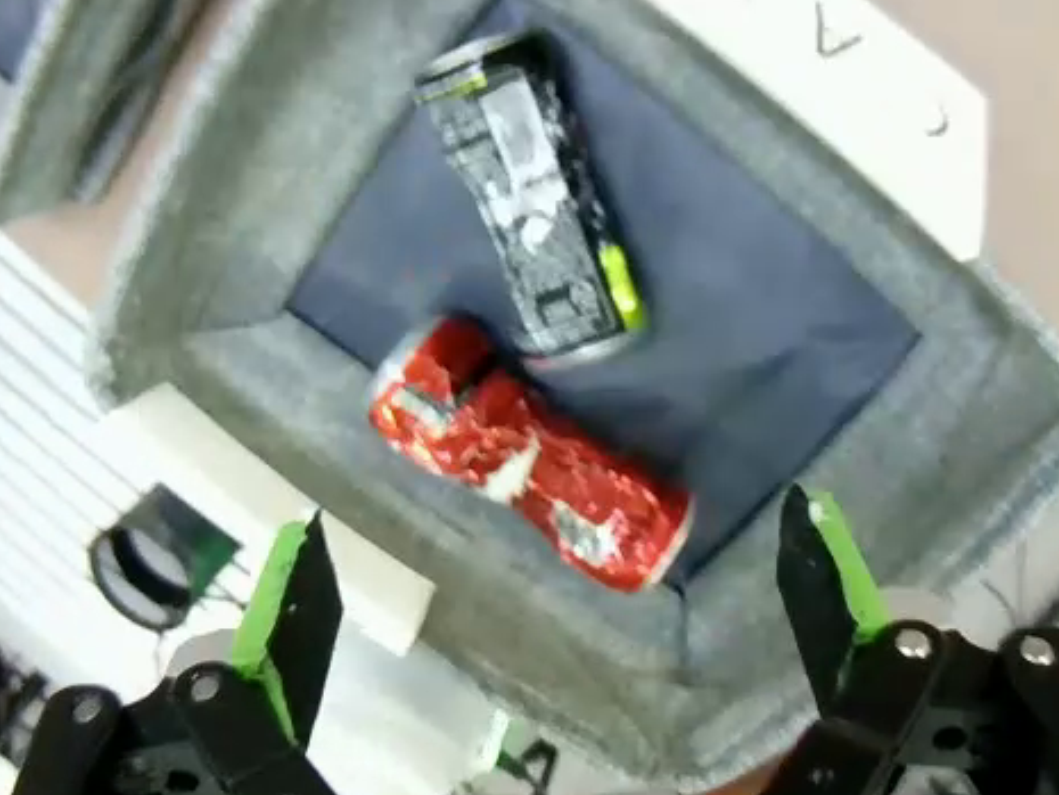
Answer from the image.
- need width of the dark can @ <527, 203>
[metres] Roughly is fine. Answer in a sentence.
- The span of the dark can @ <527, 203> from edge to edge is 0.04 metres.
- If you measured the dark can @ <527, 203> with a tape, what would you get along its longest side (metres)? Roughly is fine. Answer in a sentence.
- Based on the photo, the length of the dark can @ <527, 203> is estimated at 0.11 metres.
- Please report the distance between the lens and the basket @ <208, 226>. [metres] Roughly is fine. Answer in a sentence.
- The basket @ <208, 226> has a depth from the camera of 0.30 metres.
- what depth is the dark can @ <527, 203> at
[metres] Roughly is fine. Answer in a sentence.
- The dark can @ <527, 203> lies at roughly 0.28 metres from the camera.
